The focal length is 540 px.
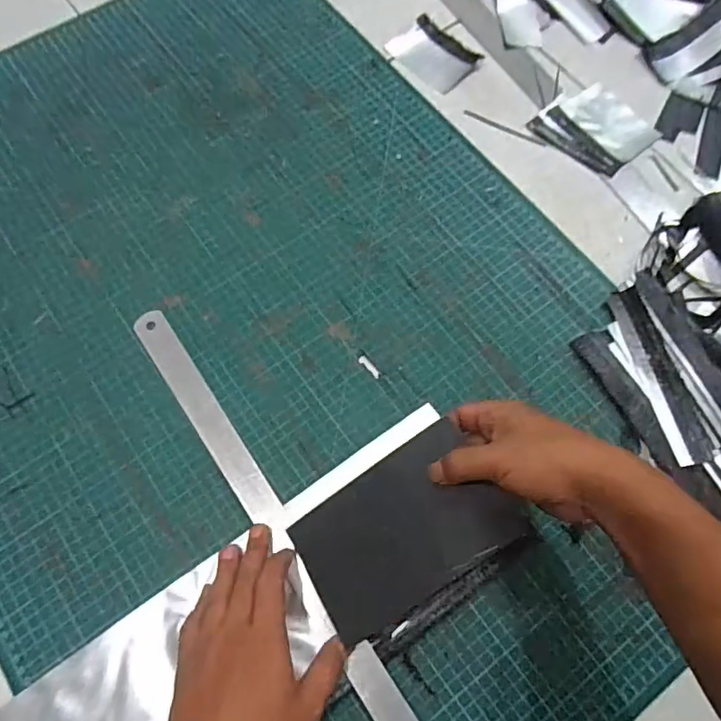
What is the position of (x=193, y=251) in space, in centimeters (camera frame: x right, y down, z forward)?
(-16.3, -10.7, 53.8)

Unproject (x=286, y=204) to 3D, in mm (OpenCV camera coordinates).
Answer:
(-75, -158, 559)

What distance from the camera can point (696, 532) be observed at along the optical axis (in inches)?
10.77

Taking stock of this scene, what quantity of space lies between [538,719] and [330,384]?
30.4 centimetres

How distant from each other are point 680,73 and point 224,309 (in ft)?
1.85

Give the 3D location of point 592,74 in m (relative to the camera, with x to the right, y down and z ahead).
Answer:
(0.266, -0.328, 0.623)

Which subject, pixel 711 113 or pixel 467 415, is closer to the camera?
pixel 467 415

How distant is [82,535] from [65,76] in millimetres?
509

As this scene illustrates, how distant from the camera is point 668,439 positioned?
1.499 ft

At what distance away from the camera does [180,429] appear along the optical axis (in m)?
0.47

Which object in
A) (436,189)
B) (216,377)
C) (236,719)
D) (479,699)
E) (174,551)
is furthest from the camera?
(436,189)

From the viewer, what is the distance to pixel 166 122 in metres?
0.59

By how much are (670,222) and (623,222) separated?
4.5 centimetres

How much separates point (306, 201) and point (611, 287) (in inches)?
12.26

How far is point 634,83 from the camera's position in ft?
2.01

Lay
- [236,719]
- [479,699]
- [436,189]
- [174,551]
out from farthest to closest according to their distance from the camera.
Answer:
[436,189] → [174,551] → [479,699] → [236,719]

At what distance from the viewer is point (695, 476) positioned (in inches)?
17.54

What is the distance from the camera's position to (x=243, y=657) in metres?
0.34

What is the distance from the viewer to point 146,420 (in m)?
0.48

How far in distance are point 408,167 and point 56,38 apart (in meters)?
0.45

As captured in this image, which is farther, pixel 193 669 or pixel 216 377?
pixel 216 377

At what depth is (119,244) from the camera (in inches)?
21.49
